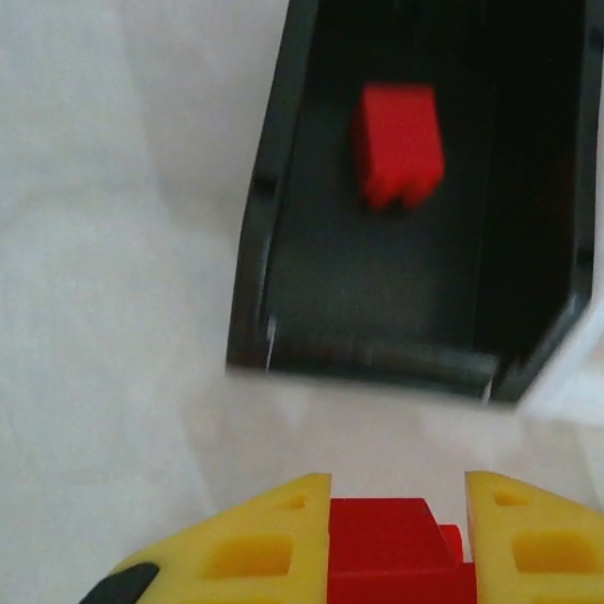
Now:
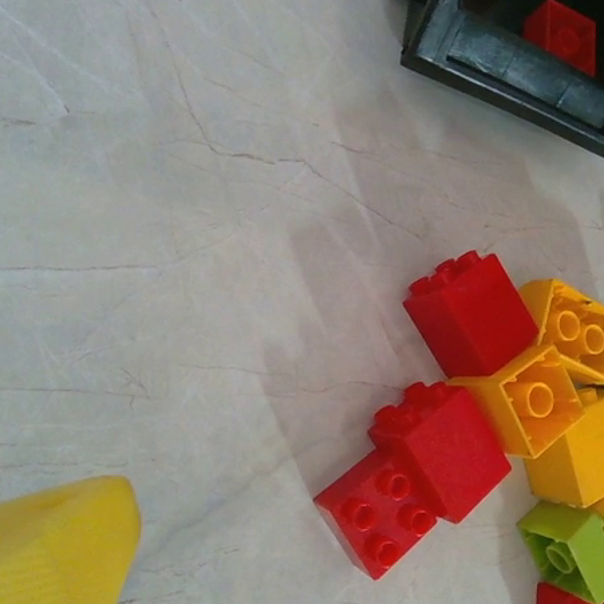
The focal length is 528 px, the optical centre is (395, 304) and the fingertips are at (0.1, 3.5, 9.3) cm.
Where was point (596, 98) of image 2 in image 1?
[470, 363]
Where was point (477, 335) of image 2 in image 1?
out of view
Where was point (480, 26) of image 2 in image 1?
[297, 327]
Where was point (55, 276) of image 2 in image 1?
out of view
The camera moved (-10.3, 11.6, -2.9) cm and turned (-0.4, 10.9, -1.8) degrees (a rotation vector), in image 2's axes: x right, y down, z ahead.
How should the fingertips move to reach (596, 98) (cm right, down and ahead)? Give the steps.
In image 1: (470, 363)
Lens distortion: small
Corrected for the turn = (470, 363) rotated by (0.4, -10.9, 1.8) degrees = (367, 360)
Parallax in y = 360 − 98 = 262 px
Pixels from centre = 360 − 304 = 56 px
Depth = (focal length × move down − pixels from centre × move ahead) / parallax = (528 × 11.6 − 56 × (-2.9)) / 262 = (6124.8 − (-162.4)) / 262 = 6287.2 / 262 = 24.0 cm
Right of the camera ≈ 9.3 cm
Down from the camera ≈ -9.5 cm
From the fingertips = (right, down, depth) − fingertips = (9.3, -9.5, 24.0) − (0.1, 3.5, 9.3) = (9.2, -13.0, 14.7) cm
Would closing now pinch that exact spot? no
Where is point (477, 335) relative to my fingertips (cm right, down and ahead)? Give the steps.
In image 1: out of view, so can't triangulate
Estimated depth ≈ 20.1 cm
Right of the camera = (x − centre x) × depth / focal length = (477 − 395) × 20.1 / 528 = 3.1 cm
Down from the camera = (y − centre y) × depth / focal length = (335 − 304) × 20.1 / 528 = 1.2 cm
From the fingertips = (right, down, depth) − fingertips = (3.1, 1.2, 20.1) − (0.1, 3.5, 9.3) = (3.0, -2.3, 10.8) cm
Would closing now pinch that exact spot? no
